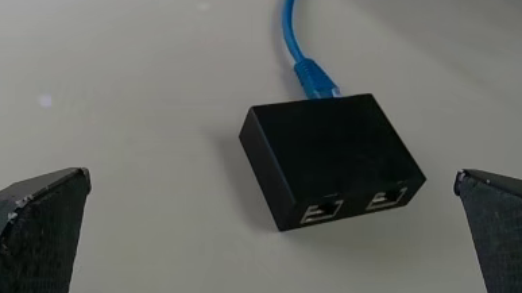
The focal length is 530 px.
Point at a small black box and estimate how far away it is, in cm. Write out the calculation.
Pixel: (329, 160)
Edges: (255, 171), (400, 141)
Size in the image = √((400 − 255)² + (171 − 141)²) = 148 px
True size ≈ 5.5 cm
Distance from the camera = focal length × true size ÷ size in the image = 530 × 5.5 ÷ 148 = 19.7 cm
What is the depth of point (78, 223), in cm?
9.7
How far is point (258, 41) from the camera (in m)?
0.235
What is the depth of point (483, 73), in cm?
25.6
